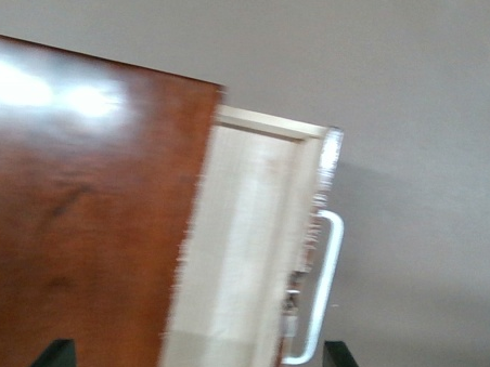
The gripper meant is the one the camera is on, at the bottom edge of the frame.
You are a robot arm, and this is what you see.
Find the depth of the drawer at column 244, row 263.

0.463 m

In the photo, does the drawer at column 244, row 263 appear to the left of the hand? (yes/no)

no

